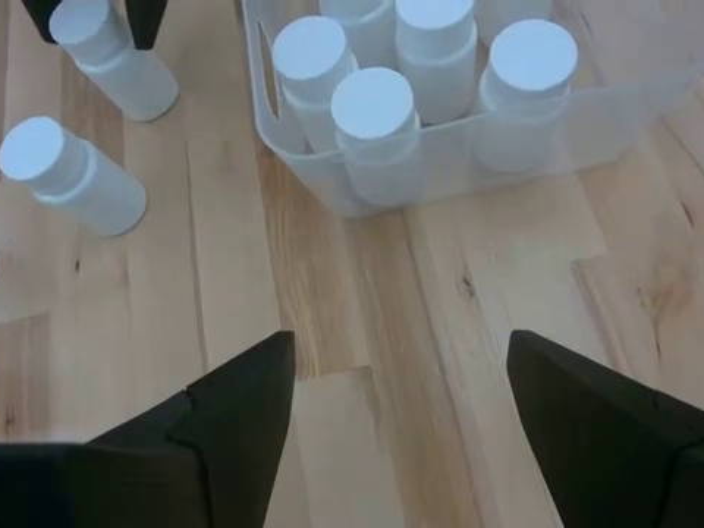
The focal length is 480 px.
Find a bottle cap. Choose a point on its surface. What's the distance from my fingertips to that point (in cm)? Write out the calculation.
Where the fingertips would meet: pixel (403, 348), depth: about 10.9 cm
Bottle cap: pixel (313, 57), depth: about 21.6 cm
Forward = object depth - fingertip depth = 21.6 - 10.9 = 10.7 cm
Right of the fingertips: about -3.0 cm
Down from the fingertips: about -11.4 cm
Distance = sqrt(forward^2 + right^2 + down^2) = sqrt(10.7^2 + (-3.0)^2 + (-11.4)^2) = 15.9 cm
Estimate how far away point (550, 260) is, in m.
0.25
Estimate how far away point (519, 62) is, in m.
0.20
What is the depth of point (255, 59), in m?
0.22
